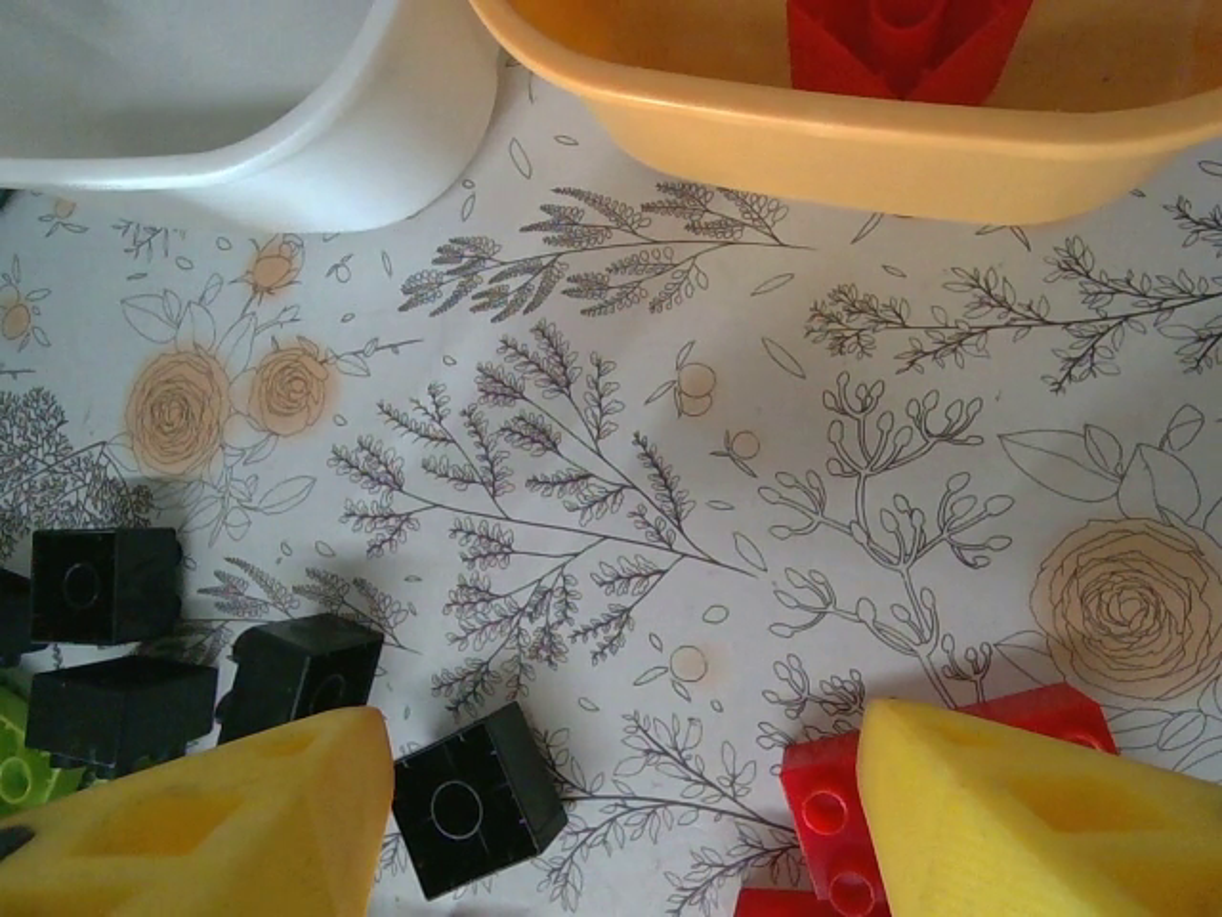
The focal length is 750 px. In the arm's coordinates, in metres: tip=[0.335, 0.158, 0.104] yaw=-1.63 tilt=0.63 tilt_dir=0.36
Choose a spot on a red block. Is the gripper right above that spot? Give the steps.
Red block: pixel (816, 768)
Where the gripper would land: (728, 653)
Gap right in the image: about 0.020 m
Gap up in the image: about -0.021 m
Image right, in the arm's axes = (cos(yaw), sin(yaw)) = (cos(-1.63), sin(-1.63)) = (-0.059, -0.998)
Image up, in the arm's axes = (-sin(yaw), cos(yaw)) = (0.998, -0.059)
Move = gap right * image right + gap up * image up = 0.020 * (-0.059, -0.998) + (-0.021) * (0.998, -0.059) = (-0.022, -0.019) m
Goal = tip + move = (0.335, 0.158) + (-0.022, -0.019) = (0.313, 0.139) m
Length of the move = sqrt((-0.022)^2 + (-0.019)^2) = 0.029 m
Lined up (within 0.02 m)? 0.029 >= 0.02, so no
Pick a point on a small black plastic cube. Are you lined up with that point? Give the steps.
Small black plastic cube: pixel (478, 803)
Where the gripper would land: (728, 653)
Gap right in the image: about -0.054 m
Gap up in the image: about -0.032 m
Image right, in the arm's axes = (cos(yaw), sin(yaw)) = (cos(-1.63), sin(-1.63)) = (-0.059, -0.998)
Image up, in the arm's axes = (-sin(yaw), cos(yaw)) = (0.998, -0.059)
Move = gap right * image right + gap up * image up = -0.054 * (-0.059, -0.998) + (-0.032) * (0.998, -0.059) = (-0.029, 0.056) m
Goal = tip + move = (0.335, 0.158) + (-0.029, 0.056) = (0.306, 0.214) m
Length of the move = sqrt((-0.029)^2 + 0.056^2) = 0.063 m
Lined up (within 0.02 m)? 0.063 >= 0.02, so no
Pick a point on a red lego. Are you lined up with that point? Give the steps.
Red lego: pixel (881, 48)
Where the gripper would land: (728, 653)
Gap right in the image: about 0.040 m
Gap up in the image: about 0.118 m
Image right, in the arm's axes = (cos(yaw), sin(yaw)) = (cos(-1.63), sin(-1.63)) = (-0.059, -0.998)
Image up, in the arm's axes = (-sin(yaw), cos(yaw)) = (0.998, -0.059)
Move = gap right * image right + gap up * image up = 0.040 * (-0.059, -0.998) + 0.118 * (0.998, -0.059) = (0.115, -0.047) m
Goal = tip + move = (0.335, 0.158) + (0.115, -0.047) = (0.450, 0.111) m
Length of the move = sqrt(0.115^2 + (-0.047)^2) = 0.124 m
Lined up (within 0.02 m)? 0.124 >= 0.02, so no
